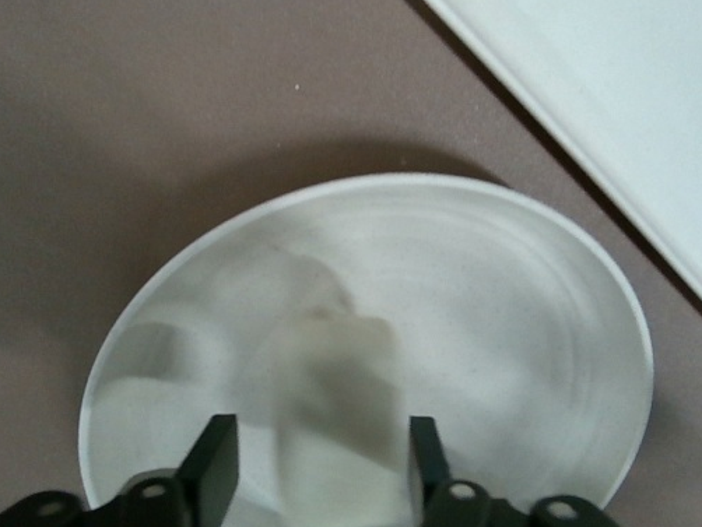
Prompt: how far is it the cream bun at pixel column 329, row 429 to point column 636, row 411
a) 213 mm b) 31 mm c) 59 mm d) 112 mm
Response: d

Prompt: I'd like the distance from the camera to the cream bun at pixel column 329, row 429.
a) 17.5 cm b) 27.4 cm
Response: a

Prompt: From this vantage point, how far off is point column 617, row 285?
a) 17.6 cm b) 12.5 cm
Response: a

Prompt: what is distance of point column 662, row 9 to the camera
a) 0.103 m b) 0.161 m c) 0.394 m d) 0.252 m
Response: b

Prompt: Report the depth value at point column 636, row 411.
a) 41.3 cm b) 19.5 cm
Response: b

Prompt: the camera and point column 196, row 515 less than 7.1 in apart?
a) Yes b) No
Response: a

